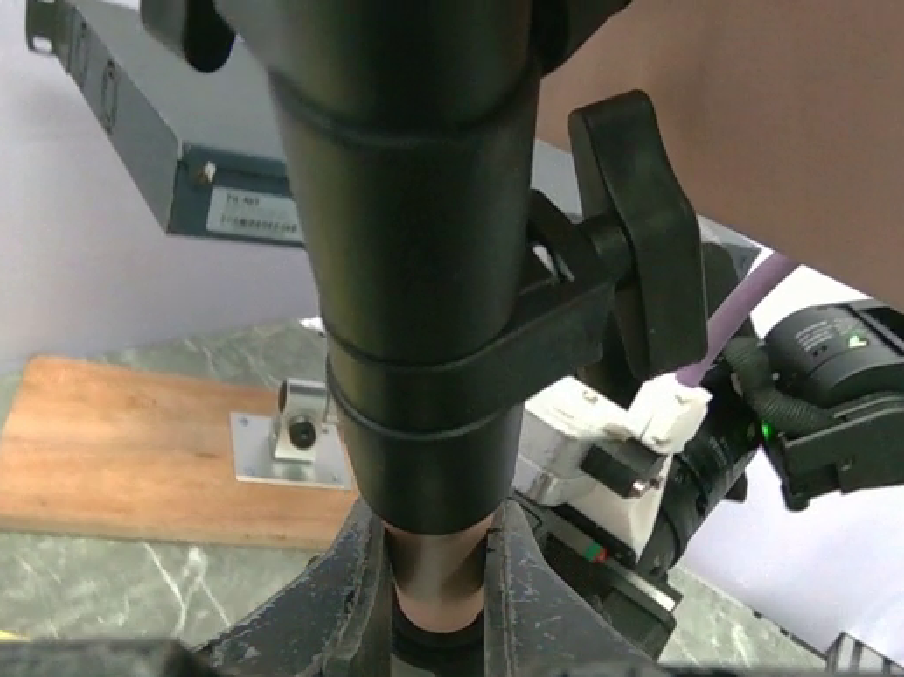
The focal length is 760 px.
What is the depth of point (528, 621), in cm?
8.5
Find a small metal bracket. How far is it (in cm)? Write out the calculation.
Position in the image: (285, 445)
Edge pixels: (291, 380), (291, 483)
Size in pixels = 483 - 380 = 103 px
True size ≈ 8.7 cm
Distance = focal length · true size / size in pixels = 760 · 8.7 / 103 = 64.2 cm
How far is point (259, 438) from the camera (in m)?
0.67
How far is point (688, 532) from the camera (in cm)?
29.0
